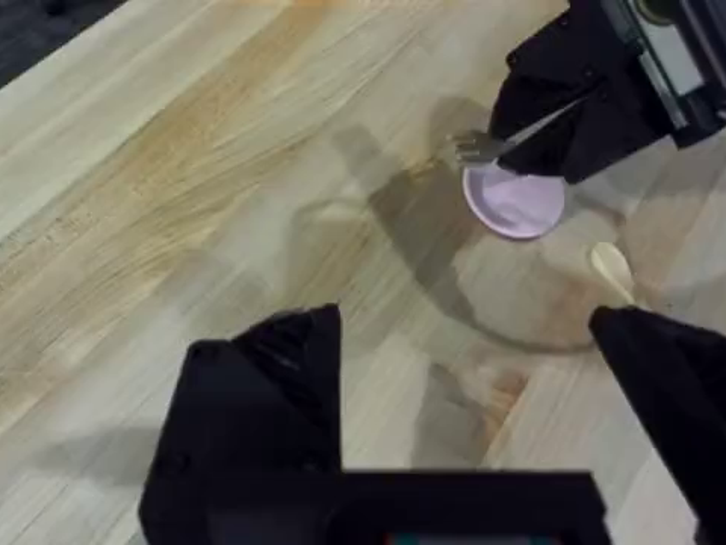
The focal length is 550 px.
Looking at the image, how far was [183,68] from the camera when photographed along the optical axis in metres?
0.403

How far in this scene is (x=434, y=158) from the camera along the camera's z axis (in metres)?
0.422

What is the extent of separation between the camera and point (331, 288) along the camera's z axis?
379 millimetres

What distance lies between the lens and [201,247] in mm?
370

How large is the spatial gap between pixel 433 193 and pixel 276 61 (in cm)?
15.6

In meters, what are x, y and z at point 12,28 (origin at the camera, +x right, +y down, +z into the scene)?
(-0.846, -0.590, 1.305)

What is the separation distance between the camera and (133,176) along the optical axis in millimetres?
374

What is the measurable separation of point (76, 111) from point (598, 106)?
333 mm

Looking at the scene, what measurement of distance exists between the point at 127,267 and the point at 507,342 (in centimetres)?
26.4

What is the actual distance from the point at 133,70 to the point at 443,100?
0.234 metres

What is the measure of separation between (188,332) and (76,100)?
0.184 m

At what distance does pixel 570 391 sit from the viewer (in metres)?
0.390

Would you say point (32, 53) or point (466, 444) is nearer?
point (466, 444)

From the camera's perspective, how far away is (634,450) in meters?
0.387

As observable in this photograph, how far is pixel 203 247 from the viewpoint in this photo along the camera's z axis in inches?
14.56

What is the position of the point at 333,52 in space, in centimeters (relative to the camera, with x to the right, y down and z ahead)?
(-2.3, -17.1, 43.0)

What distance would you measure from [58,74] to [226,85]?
0.382 ft

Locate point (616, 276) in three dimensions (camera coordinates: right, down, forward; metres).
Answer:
(0.190, 0.003, 0.422)

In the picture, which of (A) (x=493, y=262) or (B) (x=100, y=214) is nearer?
(B) (x=100, y=214)

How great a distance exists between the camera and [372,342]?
37.4 cm
